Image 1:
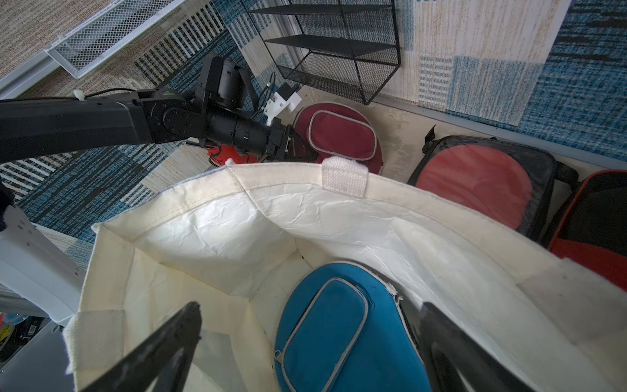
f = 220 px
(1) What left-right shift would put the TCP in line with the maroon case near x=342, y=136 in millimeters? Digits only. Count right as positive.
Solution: 67
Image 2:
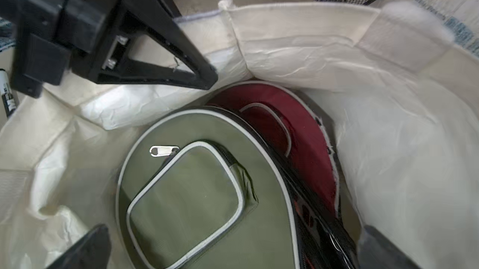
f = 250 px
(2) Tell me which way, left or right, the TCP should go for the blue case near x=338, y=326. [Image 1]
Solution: right
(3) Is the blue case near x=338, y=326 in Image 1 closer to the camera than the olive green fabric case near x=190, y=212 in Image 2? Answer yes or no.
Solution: no
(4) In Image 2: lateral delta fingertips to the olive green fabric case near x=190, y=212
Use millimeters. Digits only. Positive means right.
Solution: -49
